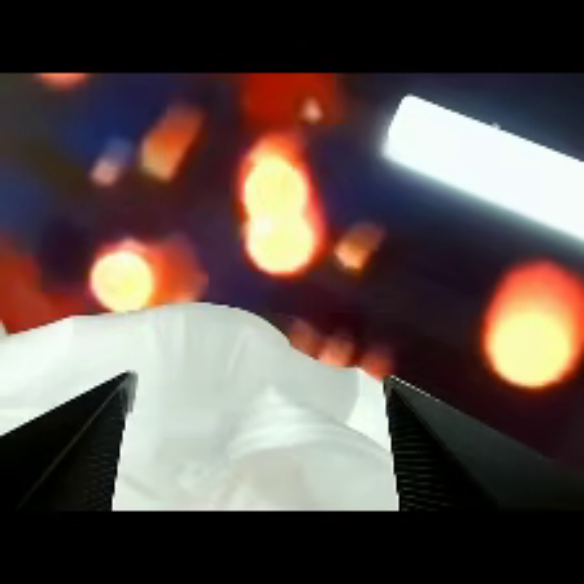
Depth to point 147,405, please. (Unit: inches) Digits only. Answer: 13.0
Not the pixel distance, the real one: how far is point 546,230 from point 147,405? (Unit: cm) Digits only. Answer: 23.7
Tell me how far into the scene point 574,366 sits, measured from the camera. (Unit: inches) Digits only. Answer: 12.6
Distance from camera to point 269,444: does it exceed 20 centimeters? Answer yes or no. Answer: Yes
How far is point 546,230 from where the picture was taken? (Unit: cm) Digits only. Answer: 32.3
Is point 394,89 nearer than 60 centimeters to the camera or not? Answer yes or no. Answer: Yes
